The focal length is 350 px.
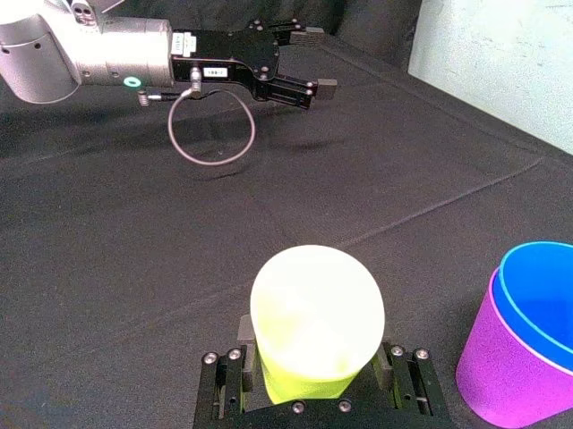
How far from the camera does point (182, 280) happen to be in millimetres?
268

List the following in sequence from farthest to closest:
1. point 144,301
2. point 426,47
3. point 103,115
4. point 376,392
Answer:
point 426,47, point 103,115, point 144,301, point 376,392

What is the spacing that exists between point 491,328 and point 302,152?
0.934 ft

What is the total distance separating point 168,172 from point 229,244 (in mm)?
130

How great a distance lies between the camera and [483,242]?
11.75 inches

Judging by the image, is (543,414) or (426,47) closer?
(543,414)

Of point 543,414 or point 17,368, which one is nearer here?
point 543,414

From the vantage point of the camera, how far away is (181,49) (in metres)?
0.310

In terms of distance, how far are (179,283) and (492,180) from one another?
1.059 feet

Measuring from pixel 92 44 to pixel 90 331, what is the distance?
0.228 meters

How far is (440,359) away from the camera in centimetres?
22.2

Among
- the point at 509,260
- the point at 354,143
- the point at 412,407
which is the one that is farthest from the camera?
the point at 354,143

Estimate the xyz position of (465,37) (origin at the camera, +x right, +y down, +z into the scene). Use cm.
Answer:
(38.6, -40.5, 77.0)

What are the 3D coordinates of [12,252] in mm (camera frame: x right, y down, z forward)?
(-227, 27, 286)

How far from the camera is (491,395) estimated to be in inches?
7.00

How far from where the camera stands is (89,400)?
202 millimetres

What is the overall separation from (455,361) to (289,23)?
33.8cm

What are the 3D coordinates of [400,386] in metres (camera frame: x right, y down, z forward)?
(0.045, 0.069, 0.144)

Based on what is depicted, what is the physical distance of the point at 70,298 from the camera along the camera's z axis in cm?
25.4

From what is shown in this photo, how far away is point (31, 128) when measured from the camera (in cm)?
43.9

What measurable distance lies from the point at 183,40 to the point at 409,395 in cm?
32.4

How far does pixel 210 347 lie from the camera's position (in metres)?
0.228

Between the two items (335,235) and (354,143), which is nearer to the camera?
(335,235)
